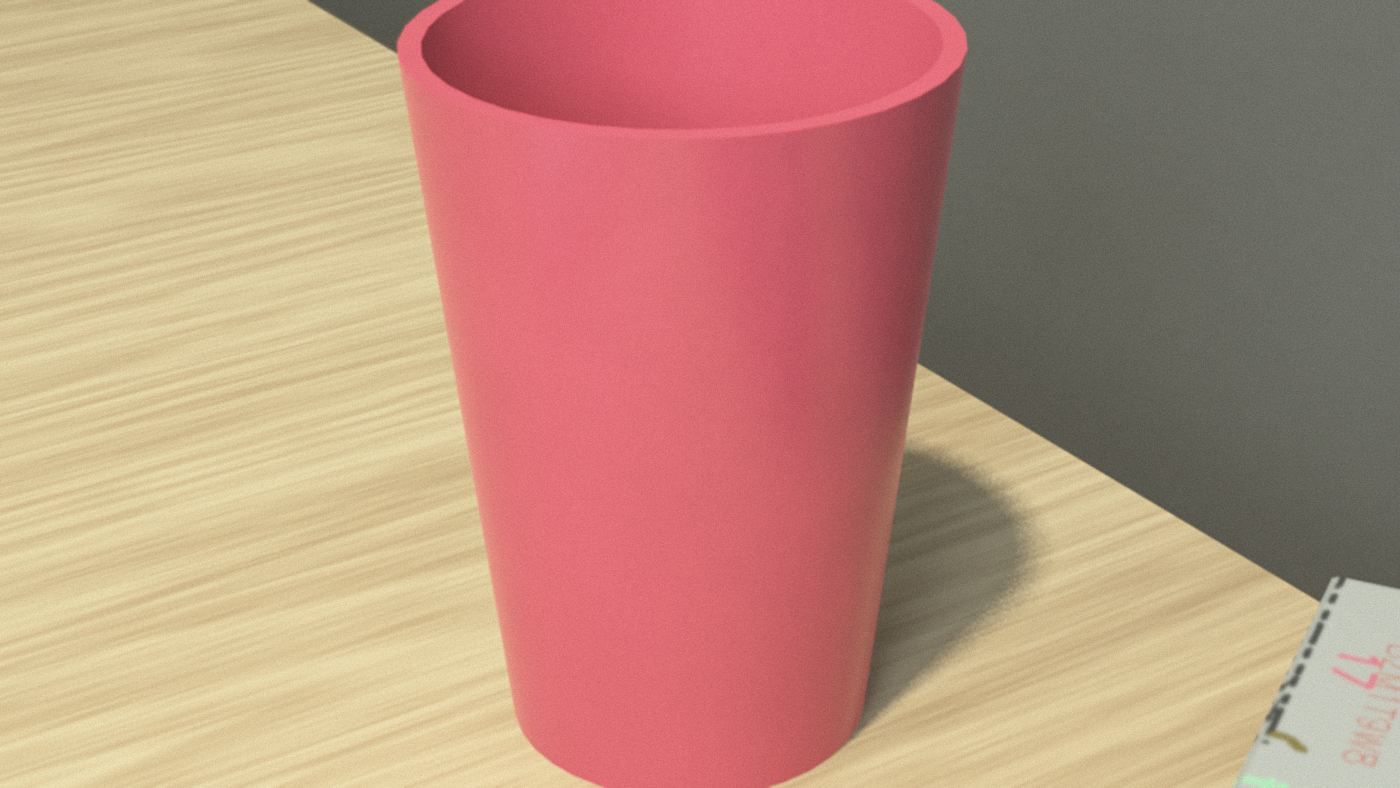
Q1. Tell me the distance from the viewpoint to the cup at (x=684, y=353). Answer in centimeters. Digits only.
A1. 31.1

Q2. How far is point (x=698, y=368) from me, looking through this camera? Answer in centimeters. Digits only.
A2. 31.2

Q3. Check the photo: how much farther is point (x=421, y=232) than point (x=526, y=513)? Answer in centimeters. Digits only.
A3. 19.8

